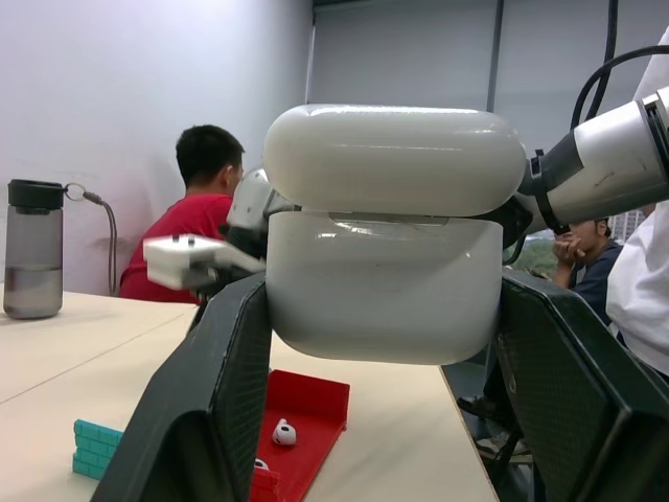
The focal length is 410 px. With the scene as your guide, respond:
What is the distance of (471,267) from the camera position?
0.085 m

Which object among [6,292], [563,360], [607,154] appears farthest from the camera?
[6,292]

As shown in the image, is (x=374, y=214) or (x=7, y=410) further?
(x=7, y=410)

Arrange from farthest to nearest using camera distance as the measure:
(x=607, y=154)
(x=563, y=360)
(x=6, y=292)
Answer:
(x=6, y=292)
(x=607, y=154)
(x=563, y=360)

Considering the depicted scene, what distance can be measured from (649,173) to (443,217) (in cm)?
26.4

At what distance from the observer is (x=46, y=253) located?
638 mm

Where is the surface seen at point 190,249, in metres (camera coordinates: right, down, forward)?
(-0.110, -0.003, 0.314)

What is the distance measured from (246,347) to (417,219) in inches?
1.68

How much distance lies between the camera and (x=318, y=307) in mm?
87

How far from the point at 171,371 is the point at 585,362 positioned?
2.48 inches

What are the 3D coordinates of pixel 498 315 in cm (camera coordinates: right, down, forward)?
(3.5, 1.3, 8.8)

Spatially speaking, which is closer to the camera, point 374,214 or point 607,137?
point 374,214

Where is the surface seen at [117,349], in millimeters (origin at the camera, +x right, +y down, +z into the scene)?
(-270, 120, 508)

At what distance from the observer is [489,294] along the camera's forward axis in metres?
0.086

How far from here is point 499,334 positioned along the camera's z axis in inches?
3.59

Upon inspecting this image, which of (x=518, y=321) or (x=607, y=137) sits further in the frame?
(x=607, y=137)

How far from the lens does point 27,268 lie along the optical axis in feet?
2.030

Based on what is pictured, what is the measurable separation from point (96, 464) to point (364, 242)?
10.61 inches

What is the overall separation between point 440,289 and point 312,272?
0.089 feet

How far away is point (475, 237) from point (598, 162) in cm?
25.8

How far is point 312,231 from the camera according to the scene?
87mm

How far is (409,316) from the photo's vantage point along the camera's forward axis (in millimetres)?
86

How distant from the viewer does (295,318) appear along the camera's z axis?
8.8 centimetres
